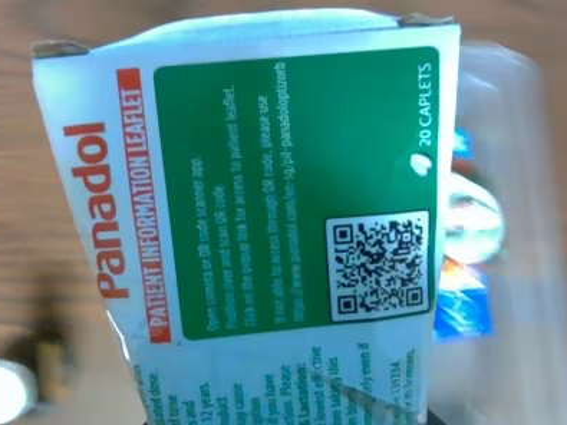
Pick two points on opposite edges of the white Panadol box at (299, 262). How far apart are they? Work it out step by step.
Real size ≈ 4.6 cm
Edge pixels: (92, 264), (441, 262)
Size in pixels = √((441 − 92)² + (264 − 262)²) = 349 px
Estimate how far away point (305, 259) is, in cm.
6.0
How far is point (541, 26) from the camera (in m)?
0.458
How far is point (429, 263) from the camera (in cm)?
6.2
